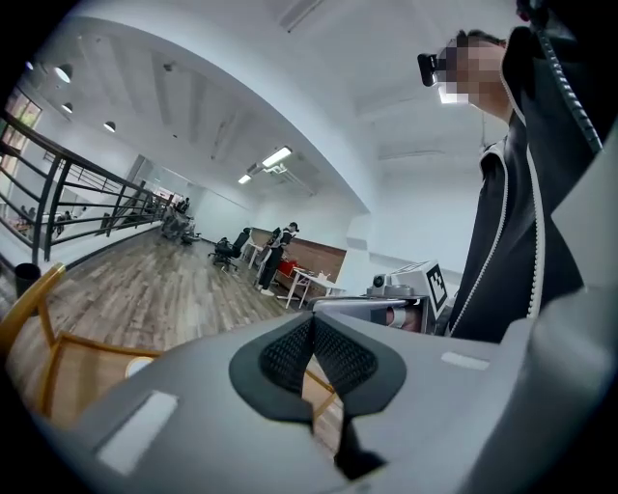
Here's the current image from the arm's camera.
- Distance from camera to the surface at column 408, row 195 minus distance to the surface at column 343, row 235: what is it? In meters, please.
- approximately -0.79 meters
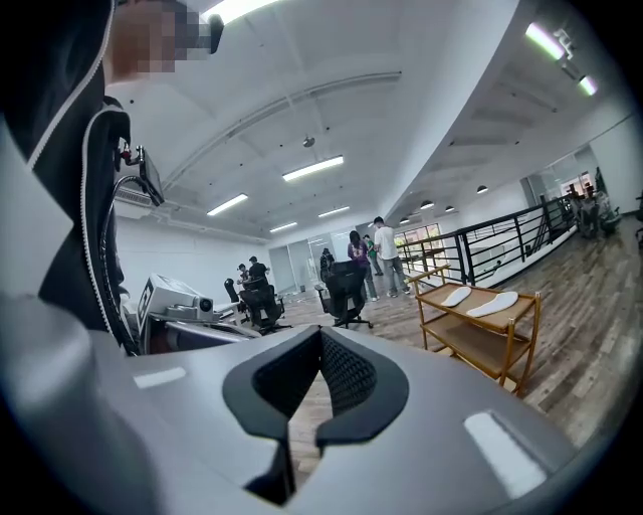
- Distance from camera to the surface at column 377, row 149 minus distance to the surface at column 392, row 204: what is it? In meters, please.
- approximately -0.71 meters
